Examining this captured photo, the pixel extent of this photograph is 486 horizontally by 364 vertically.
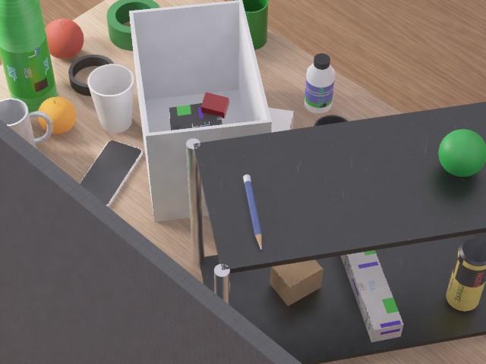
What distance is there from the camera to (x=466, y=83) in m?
2.926

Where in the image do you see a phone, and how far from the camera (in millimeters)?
(111,171), 1815 millimeters

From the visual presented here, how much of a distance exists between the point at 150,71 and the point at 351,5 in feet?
4.596

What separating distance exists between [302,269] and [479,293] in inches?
11.00

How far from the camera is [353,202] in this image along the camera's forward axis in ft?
4.608

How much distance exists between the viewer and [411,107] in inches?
112.78

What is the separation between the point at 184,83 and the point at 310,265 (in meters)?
0.492

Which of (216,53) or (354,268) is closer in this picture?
(354,268)

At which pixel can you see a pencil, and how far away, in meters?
(253, 209), 1.384 meters

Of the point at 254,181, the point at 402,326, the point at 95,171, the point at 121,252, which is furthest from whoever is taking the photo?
the point at 95,171

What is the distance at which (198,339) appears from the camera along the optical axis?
47.33 inches

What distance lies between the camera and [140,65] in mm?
1868

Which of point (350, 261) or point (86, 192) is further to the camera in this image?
point (350, 261)

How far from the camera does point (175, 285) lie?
3.799 feet

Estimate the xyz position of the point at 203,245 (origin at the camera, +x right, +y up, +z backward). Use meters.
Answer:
(-0.064, -0.104, -1.660)

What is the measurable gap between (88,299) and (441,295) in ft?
1.924

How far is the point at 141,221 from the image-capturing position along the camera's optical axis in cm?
175.4

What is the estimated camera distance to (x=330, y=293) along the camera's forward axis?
1.648 meters

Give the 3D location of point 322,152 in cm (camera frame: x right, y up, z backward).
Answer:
(11.4, 4.2, -146.4)
